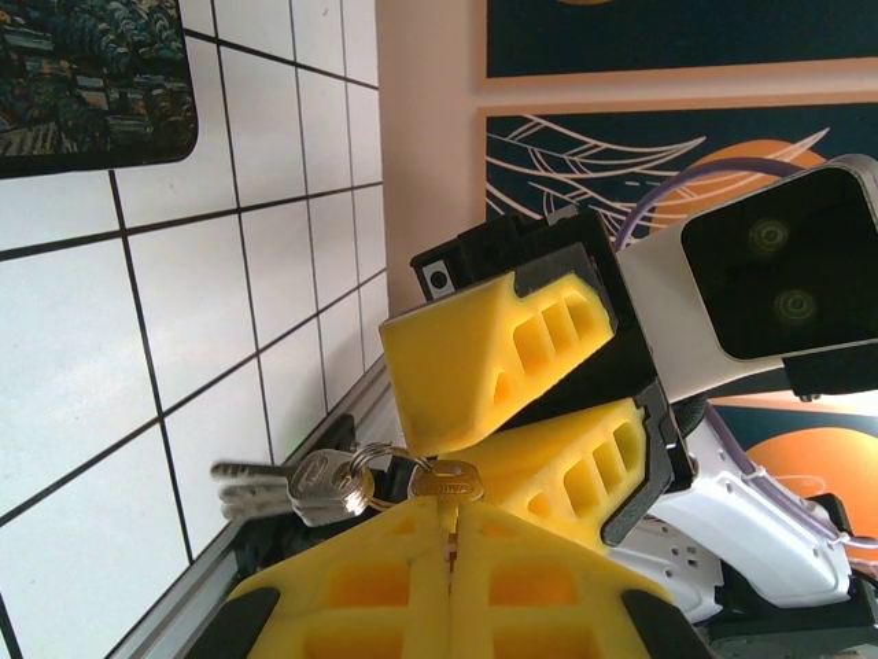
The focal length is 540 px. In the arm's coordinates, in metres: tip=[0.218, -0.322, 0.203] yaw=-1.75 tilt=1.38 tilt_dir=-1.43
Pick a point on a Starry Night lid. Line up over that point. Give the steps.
Starry Night lid: pixel (96, 81)
Spot straight below the gripper: left of the image
Gap right in the image ≈ 0.044 m
Gap up in the image ≈ 0.093 m
Image right, in the arm's axes = (cos(yaw), sin(yaw)) = (cos(-1.75), sin(-1.75)) = (-0.178, -0.984)
Image up, in the arm's axes = (-sin(yaw), cos(yaw)) = (0.984, -0.178)
Move = gap right * image right + gap up * image up = 0.044 * (-0.178, -0.984) + 0.093 * (0.984, -0.178) = (0.084, -0.060) m
Goal = tip + move = (0.218, -0.322) + (0.084, -0.060) = (0.302, -0.382) m
Length of the move = sqrt(0.084^2 + (-0.060)^2) = 0.103 m
Lined up to begin with (within 0.02 m)? 0.103 >= 0.02, so no
